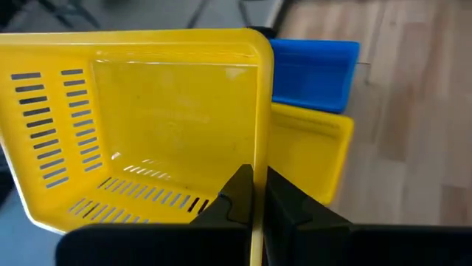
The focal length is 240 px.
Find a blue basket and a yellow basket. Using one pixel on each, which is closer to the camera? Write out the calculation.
Blue basket: at (315, 63), depth ≈ 42.1 cm
Yellow basket: at (310, 133), depth ≈ 38.2 cm
Depths: 38.2 < 42.1
Answer: yellow basket
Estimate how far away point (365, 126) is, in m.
0.396
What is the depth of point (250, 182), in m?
0.085
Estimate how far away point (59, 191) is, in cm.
17.0
